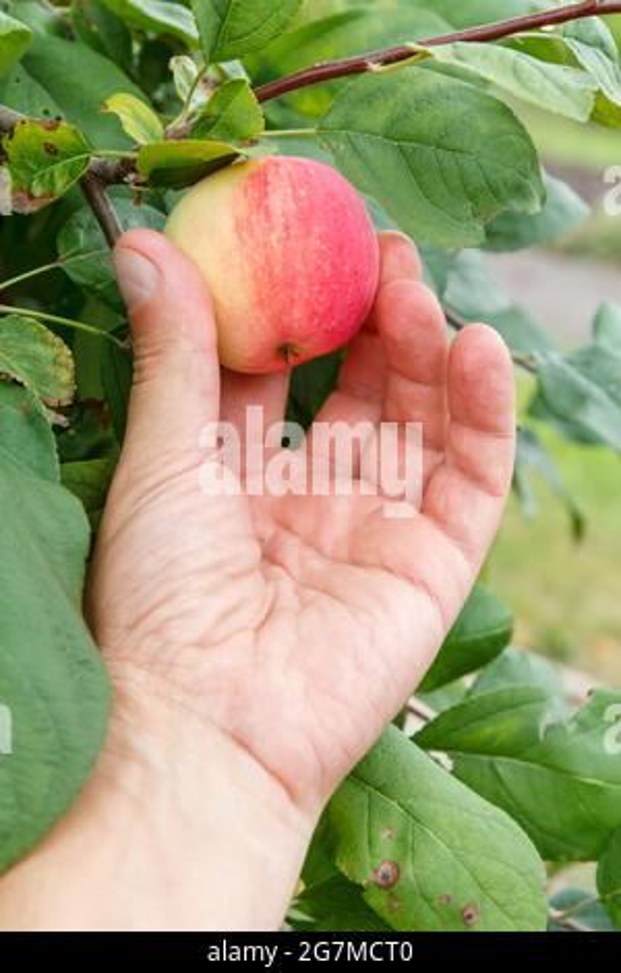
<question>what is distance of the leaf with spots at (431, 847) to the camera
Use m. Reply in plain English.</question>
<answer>Seen from the camera, the leaf with spots at (431, 847) lies at a depth of 0.649 metres.</answer>
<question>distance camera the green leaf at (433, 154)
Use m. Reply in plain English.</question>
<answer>Measured from the camera, the green leaf at (433, 154) is 0.667 metres away.</answer>
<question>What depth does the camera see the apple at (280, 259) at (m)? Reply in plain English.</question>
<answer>The estimated depth of the apple at (280, 259) from the camera is 0.648 metres.</answer>
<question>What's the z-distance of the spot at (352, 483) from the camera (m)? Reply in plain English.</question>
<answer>From the lens, the spot at (352, 483) is about 0.707 metres away.</answer>
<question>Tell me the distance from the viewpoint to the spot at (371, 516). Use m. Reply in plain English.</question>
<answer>The spot at (371, 516) is at a depth of 0.695 metres.</answer>
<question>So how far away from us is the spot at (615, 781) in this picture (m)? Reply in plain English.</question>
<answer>Measured from the camera, the spot at (615, 781) is 0.710 metres away.</answer>
